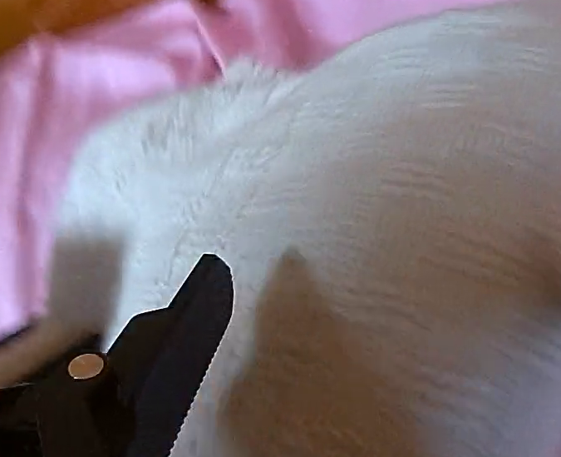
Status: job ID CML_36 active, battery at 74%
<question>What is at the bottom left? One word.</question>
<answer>Gripper</answer>
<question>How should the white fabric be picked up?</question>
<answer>Pinch a raised fold gently between the jaws and lift slowly so it doesn't snag.</answer>
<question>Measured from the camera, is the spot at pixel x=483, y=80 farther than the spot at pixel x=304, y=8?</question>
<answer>no</answer>
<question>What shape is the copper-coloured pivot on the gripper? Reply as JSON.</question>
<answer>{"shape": "round"}</answer>
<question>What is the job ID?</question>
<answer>CML_36</answer>
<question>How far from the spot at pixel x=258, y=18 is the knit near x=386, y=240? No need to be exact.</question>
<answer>I'd say 28 cm.</answer>
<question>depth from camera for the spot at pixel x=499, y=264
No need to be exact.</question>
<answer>It's 12 cm away.</answer>
